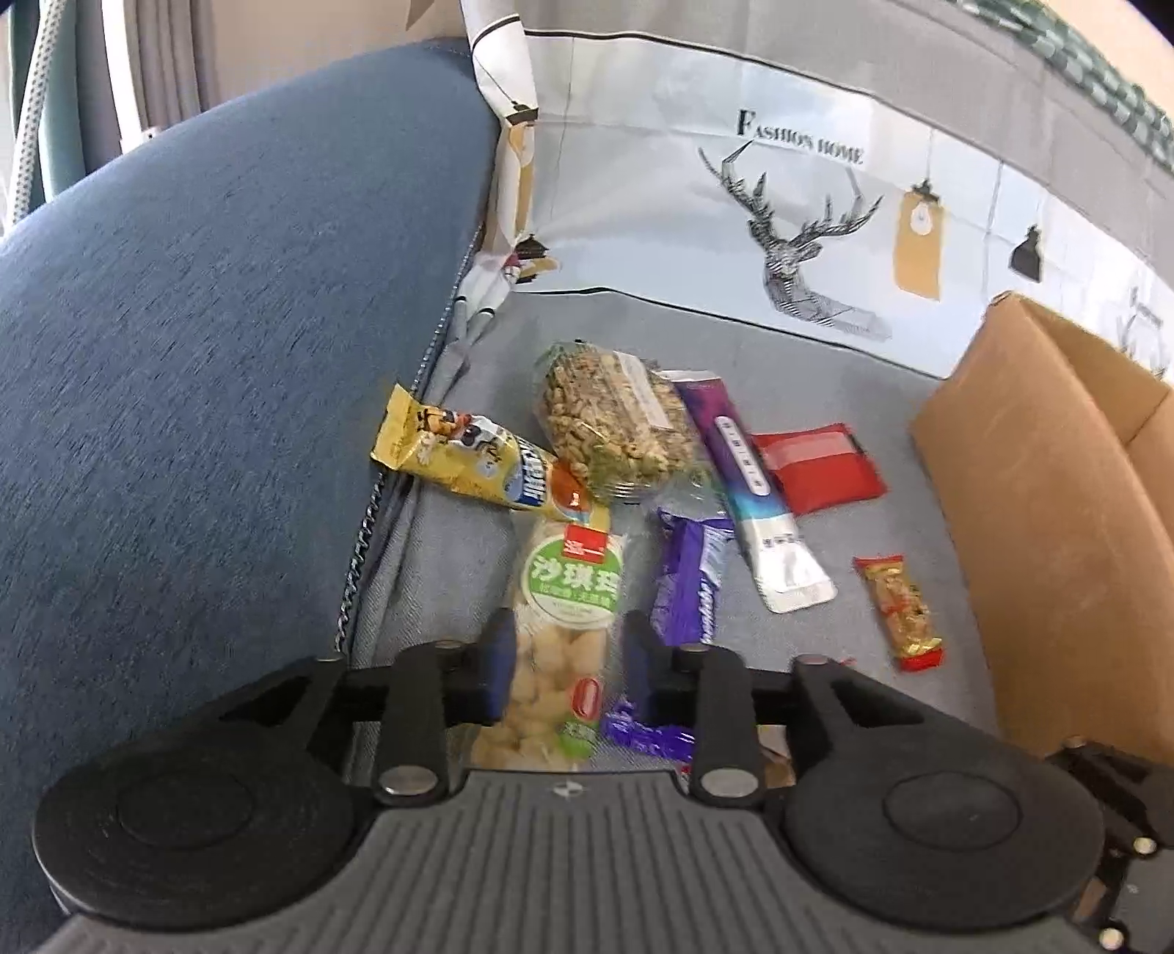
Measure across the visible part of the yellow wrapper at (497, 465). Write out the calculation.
Physical span: about 3.3 cm
Edge pixels: (485, 500), (510, 432)
Apparent span = sqrt((510 - 485)^2 + (500 - 432)^2) = 72 px
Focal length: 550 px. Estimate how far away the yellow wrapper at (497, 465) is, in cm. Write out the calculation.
Distance = focal length * physical span / apparent span = 550 * 3.3 / 72 = 25.2 cm
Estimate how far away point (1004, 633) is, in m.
0.220
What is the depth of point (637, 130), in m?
0.409
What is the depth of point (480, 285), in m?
0.363
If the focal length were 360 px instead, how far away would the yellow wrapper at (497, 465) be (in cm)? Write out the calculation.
Distance = focal length * physical span / apparent span = 360 * 3.3 / 72 = 16.5 cm
